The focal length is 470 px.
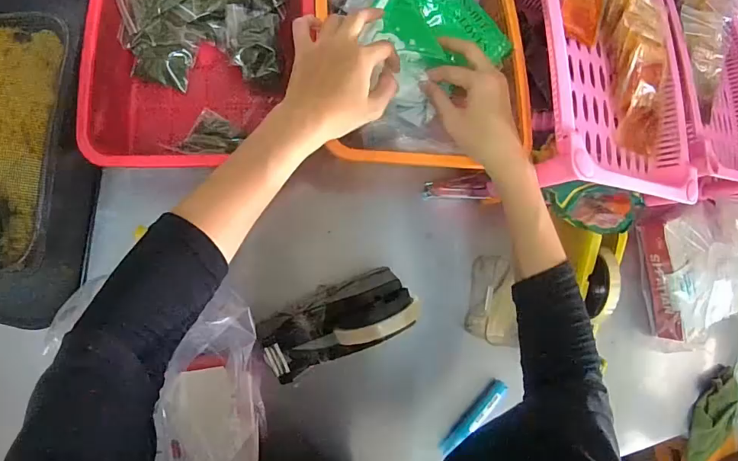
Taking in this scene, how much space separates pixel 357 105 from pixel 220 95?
0.209 m

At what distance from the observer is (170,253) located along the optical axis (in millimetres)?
285

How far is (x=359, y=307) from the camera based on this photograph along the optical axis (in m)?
0.444

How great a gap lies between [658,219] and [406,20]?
0.475 meters

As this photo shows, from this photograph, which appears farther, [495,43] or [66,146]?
[495,43]

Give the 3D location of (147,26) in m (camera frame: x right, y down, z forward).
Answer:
(-0.232, -0.225, 0.435)

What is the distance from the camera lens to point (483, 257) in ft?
1.790

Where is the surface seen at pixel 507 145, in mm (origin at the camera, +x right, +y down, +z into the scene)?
(121, -71, 389)

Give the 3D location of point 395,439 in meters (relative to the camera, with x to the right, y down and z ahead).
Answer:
(0.040, 0.245, 0.519)

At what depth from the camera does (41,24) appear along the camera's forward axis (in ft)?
1.230

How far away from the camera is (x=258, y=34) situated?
46.9cm

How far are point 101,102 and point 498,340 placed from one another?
1.661 ft

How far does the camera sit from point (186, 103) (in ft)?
1.558

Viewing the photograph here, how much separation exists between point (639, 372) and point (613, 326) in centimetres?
13.4

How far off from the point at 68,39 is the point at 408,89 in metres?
0.356

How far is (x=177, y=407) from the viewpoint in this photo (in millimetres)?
345

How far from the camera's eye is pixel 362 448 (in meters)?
0.509

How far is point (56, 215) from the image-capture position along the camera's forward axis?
40.2cm

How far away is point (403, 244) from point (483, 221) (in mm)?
104
